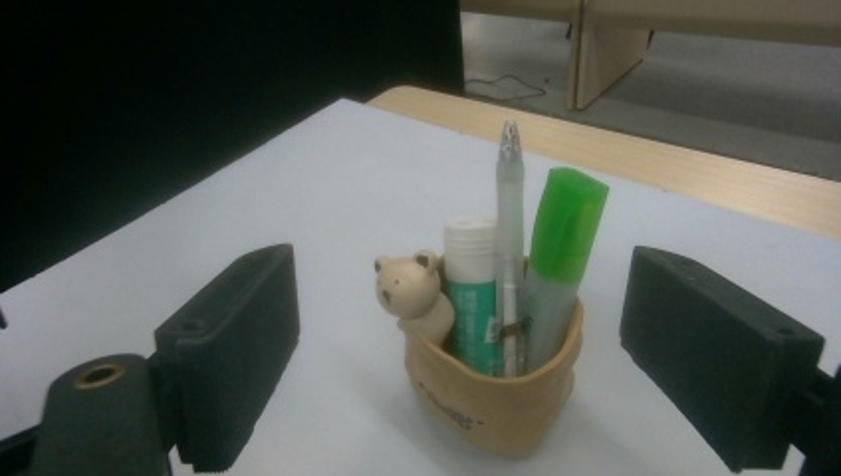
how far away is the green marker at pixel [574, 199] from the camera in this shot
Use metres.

Approx. 0.156 metres.

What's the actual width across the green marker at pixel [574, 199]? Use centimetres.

Approx. 2.0 centimetres.

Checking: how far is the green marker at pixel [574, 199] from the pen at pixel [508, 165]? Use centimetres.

Approx. 2.9 centimetres.

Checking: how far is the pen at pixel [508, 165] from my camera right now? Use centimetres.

Approx. 16.9 centimetres.

